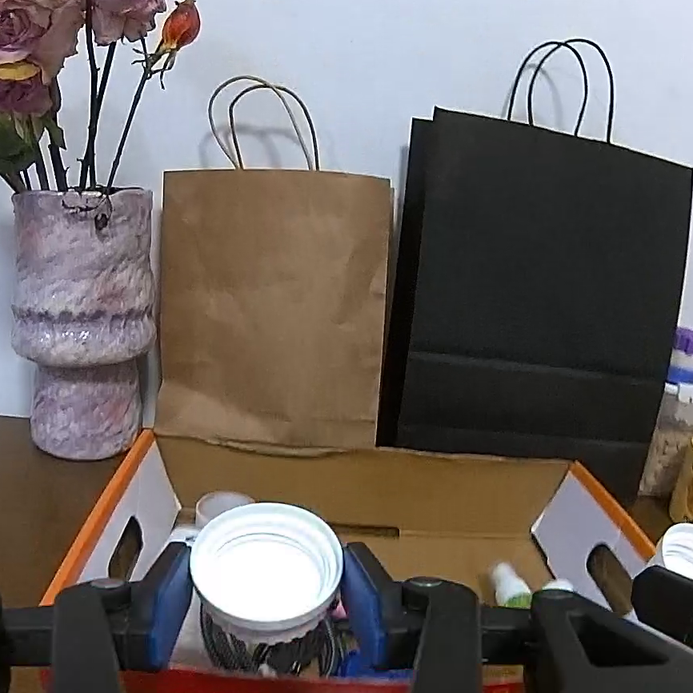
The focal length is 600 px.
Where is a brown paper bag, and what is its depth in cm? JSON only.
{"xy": [274, 260], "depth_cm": 51.2}
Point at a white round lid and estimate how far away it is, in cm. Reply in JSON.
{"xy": [265, 563], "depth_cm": 14.8}
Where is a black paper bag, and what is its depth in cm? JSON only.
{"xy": [541, 246], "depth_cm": 44.3}
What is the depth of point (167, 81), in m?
0.515
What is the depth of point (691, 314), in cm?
55.9
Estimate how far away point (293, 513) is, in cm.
15.7
